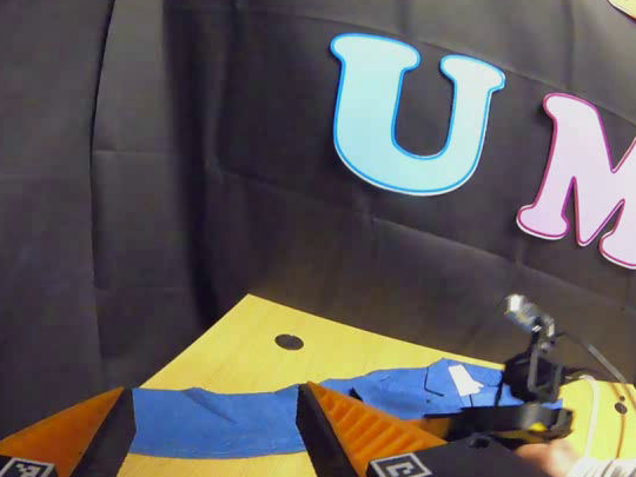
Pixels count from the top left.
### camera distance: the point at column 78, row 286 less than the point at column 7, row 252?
No

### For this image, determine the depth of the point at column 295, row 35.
Around 63.3 cm

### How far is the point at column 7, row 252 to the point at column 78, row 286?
Around 18.7 cm

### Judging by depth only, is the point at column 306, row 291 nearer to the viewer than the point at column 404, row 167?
No

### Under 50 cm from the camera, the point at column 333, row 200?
No

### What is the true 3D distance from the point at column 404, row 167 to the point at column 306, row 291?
Around 35.6 cm

